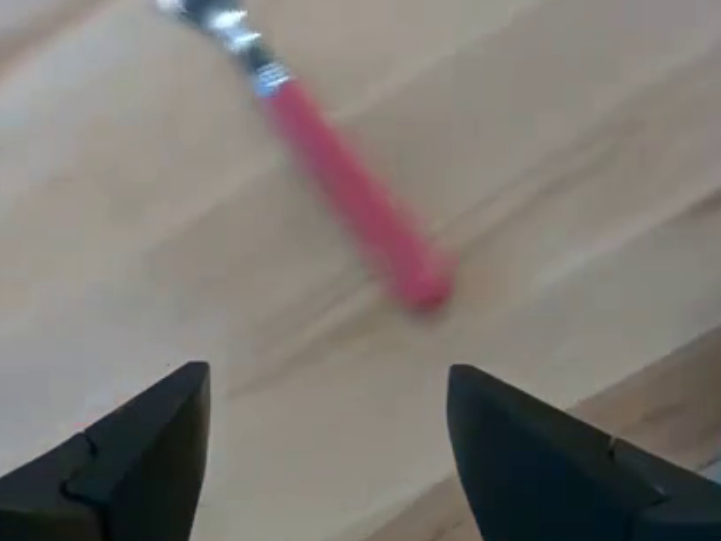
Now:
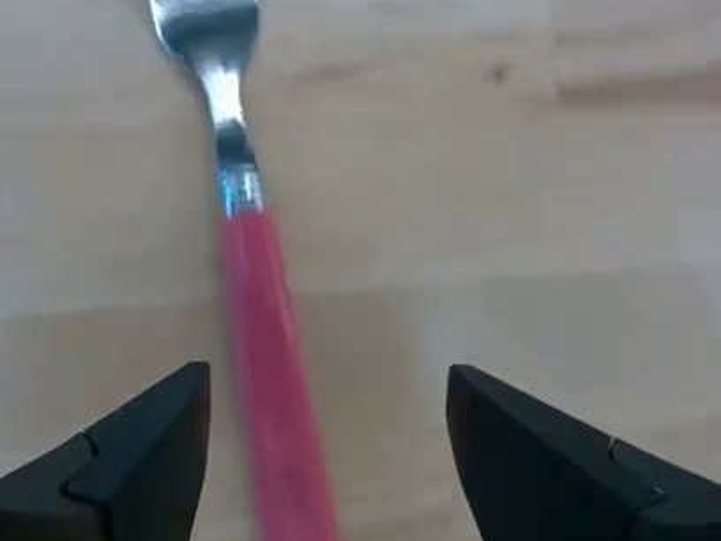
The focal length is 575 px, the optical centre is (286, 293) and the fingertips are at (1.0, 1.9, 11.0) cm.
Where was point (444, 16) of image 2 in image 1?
out of view
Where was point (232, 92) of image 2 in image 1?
[238, 22]
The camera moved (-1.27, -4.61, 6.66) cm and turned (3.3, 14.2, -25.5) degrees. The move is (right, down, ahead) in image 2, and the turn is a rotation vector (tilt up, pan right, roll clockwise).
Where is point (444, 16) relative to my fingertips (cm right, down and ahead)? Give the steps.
In image 1: out of view, so can't triangulate
Estimated depth ≈ 14.5 cm
Right of the camera = (x − centre x) × depth ÷ focal length = (444 − 286) × 14.5 ÷ 575 = 4.0 cm
Down from the camera = (y − centre y) × depth ÷ focal length = (16 − 293) × 14.5 ÷ 575 = -7.0 cm
Offset = (right, down, depth) − fingertips = (4.0, -7.0, 14.5) − (1.0, 1.9, 11.0) = (3.0, -8.9, 3.5) cm
Between the fingers? no
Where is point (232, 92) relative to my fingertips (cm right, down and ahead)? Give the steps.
In image 1: (238, 22)
Lens distortion: small
Corrected for the turn = (238, 22) rotated by (-3.3, -14.2, 25.5) degrees = (214, 29)
Shift in y = 29 − 92 = -63 px
Pixels from centre = 29 − 293 = -264 px
Depth = (focal length × move down − pixels from centre × move ahead) ÷ shift = (575 × (-4.61) − (-264) × 6.66) ÷ (-63) = (-2650.75 − (-1758.24)) ÷ (-63) = -892.51 ÷ (-63) = 14.2 cm
Right of the camera = (x − centre x) × depth ÷ focal length = (232 − 286) × 14.2 ÷ 575 = -1.3 cm
Down from the camera = (y − centre y) × depth ÷ focal length = (92 − 293) × 14.2 ÷ 575 = -5.0 cm
Offset = (right, down, depth) − fingertips = (-1.3, -5.0, 14.2) − (1.0, 1.9, 11.0) = (-2.3, -6.9, 3.2) cm
Between the fingers? no
